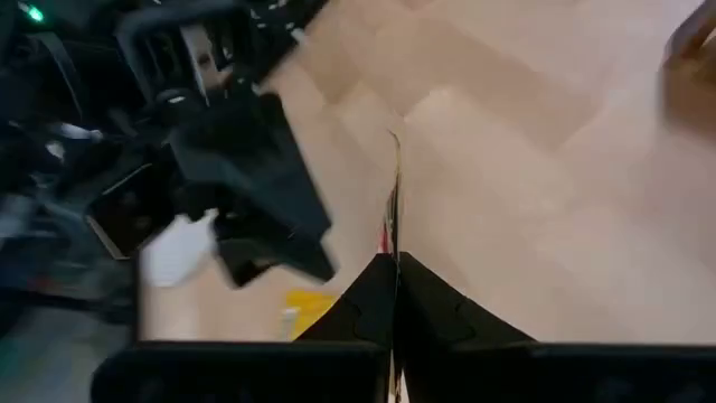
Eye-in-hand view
Of the tea sachet at (394, 184) and the point at (421, 56), the more remote from the camera is the point at (421, 56).
The point at (107, 167) is at a depth of 18 cm.
The point at (161, 167) has a depth from the camera of 20 cm.
The vector from the point at (161, 167) to the point at (506, 109) has a length of 24 cm.
